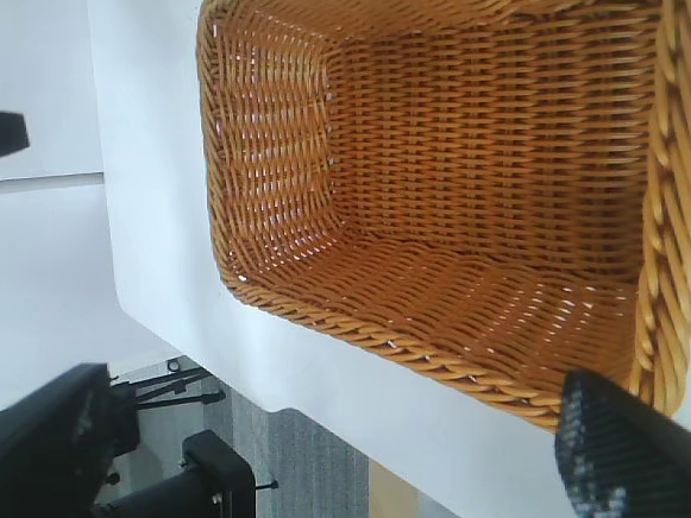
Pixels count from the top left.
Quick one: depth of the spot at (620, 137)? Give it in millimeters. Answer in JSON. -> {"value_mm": 264}
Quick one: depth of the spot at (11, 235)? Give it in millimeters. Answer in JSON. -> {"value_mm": 757}
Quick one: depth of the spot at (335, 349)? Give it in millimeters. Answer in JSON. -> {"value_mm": 439}
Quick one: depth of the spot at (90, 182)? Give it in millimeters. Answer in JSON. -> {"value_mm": 792}
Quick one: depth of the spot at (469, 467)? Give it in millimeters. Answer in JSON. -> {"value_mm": 360}
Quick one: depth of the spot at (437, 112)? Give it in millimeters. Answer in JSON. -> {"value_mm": 334}
